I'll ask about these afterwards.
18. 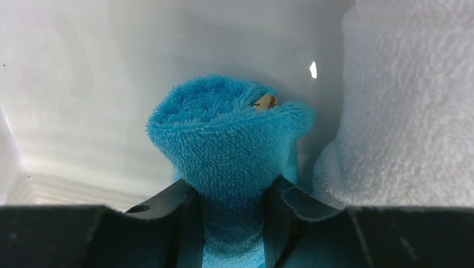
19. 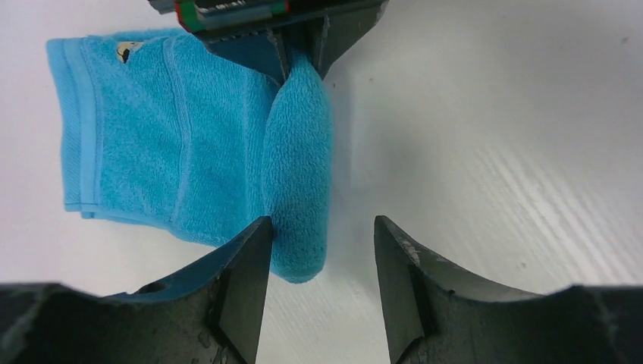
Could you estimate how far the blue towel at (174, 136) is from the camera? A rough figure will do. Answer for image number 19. 20cm
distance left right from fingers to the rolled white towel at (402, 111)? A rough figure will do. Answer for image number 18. right by 5cm
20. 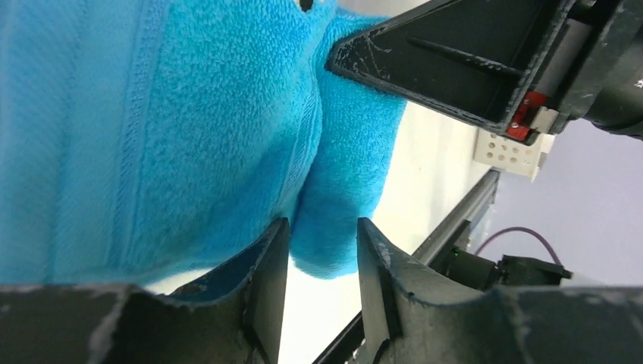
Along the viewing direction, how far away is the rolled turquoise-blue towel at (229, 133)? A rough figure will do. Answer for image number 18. 9cm
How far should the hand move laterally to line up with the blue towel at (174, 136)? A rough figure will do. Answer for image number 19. left by 9cm
